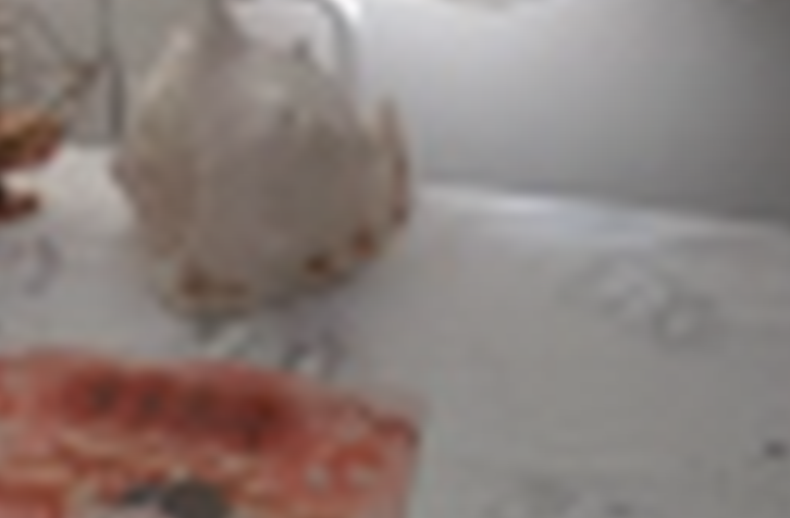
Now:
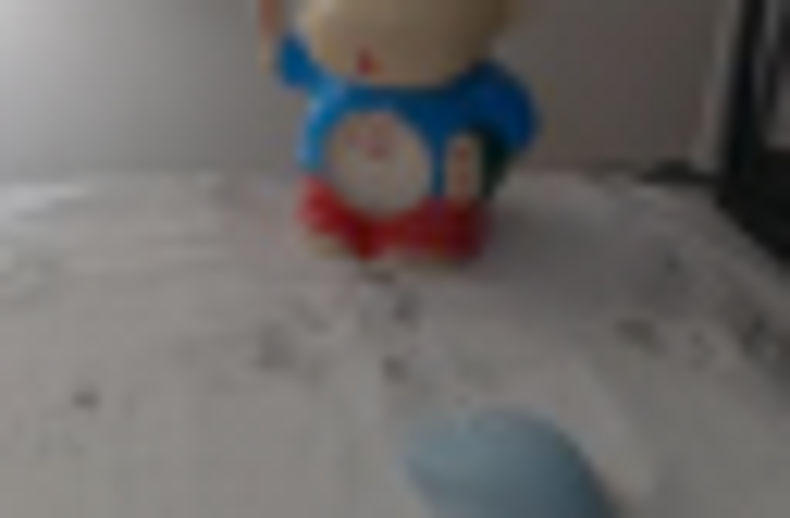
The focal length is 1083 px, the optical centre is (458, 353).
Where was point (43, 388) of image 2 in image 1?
[734, 435]
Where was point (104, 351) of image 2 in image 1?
[776, 405]
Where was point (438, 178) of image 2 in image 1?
out of view
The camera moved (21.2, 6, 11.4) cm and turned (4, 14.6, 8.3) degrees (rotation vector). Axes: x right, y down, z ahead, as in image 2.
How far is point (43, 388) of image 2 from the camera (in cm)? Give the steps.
Match in image 1: (734, 435)
Lens distortion: too large to triangulate
Depth by eye ≈ 50.0 cm
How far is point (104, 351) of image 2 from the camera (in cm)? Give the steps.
Match in image 1: (776, 405)
Lens distortion: too large to triangulate
Depth by eye ≈ 53.1 cm
